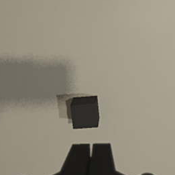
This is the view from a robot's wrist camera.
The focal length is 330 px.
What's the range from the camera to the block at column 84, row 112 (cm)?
About 40.5 centimeters.
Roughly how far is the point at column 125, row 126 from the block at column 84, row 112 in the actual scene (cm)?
About 6.8 centimeters.
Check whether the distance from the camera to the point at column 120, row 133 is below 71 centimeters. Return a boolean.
True
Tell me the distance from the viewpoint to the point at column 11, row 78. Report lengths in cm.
About 43.3 centimeters.
